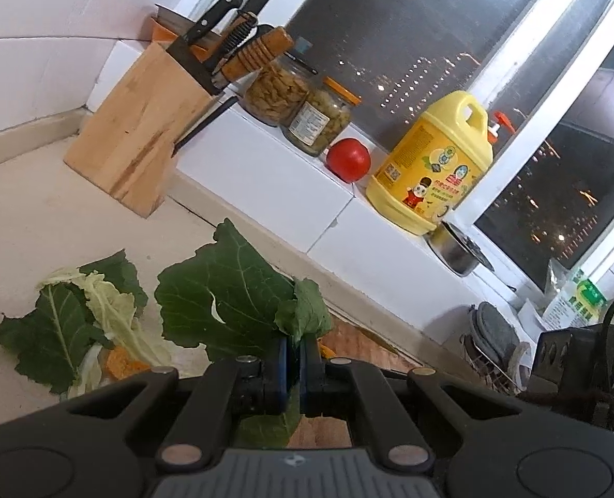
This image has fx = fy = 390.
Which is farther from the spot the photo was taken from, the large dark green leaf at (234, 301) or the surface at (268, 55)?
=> the surface at (268, 55)
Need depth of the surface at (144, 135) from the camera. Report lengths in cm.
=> 43.6 cm
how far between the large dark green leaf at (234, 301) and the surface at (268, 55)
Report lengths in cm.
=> 32.5 cm
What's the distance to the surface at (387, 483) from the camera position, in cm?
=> 5.2 cm
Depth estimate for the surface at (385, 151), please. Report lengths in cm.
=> 66.4 cm
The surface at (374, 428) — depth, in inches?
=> 2.6 in
